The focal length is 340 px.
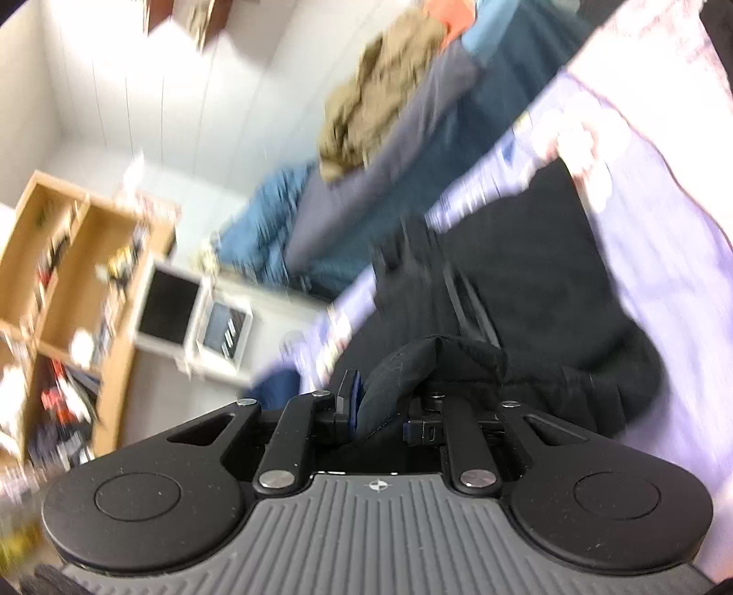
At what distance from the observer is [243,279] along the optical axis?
4.339ft

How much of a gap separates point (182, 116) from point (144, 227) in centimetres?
86.3

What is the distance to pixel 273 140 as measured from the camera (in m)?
1.786

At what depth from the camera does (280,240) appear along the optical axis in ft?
5.680

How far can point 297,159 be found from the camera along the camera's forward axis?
193.0 cm

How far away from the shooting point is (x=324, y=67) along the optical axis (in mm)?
1255

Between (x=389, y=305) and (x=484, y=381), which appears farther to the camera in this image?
(x=389, y=305)

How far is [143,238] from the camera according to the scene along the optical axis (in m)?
1.248

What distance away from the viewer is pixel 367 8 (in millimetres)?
943

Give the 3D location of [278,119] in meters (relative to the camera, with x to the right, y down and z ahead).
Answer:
(-0.535, -0.976, 1.610)

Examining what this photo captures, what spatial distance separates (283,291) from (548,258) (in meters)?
1.330

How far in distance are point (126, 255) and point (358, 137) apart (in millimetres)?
1110

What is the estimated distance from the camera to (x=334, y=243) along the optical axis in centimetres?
136.4

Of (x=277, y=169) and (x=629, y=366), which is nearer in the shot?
(x=629, y=366)

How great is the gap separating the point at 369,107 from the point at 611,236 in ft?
2.550

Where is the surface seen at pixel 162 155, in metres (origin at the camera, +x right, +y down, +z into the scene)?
(-1.568, -1.057, 1.978)

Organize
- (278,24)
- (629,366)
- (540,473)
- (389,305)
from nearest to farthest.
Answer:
1. (540,473)
2. (629,366)
3. (389,305)
4. (278,24)

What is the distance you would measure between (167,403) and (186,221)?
1.502 metres

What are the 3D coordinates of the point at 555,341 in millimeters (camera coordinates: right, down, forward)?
(143, 33, 249)

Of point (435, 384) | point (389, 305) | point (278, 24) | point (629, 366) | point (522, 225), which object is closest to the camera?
point (435, 384)

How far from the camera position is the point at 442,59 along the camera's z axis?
0.589 metres

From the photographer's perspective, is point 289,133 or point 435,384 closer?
point 435,384

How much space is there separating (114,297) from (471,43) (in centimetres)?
151.7
